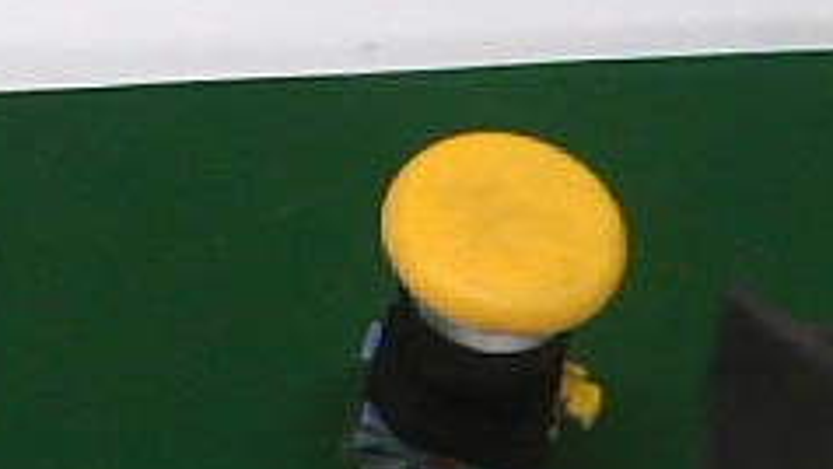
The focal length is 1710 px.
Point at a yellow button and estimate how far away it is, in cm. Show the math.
Pixel: (498, 225)
Endpoints: (382, 216), (628, 251)
Size in the image = sqrt((628 - 382)**2 + (251 - 216)**2) = 248 px
Physical size ~ 3.8 cm
Distance = focal length * physical size / size in the image = 1710 * 3.8 / 248 = 26.2 cm
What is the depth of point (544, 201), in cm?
27.0
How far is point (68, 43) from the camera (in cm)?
48.4
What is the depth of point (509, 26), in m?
0.494
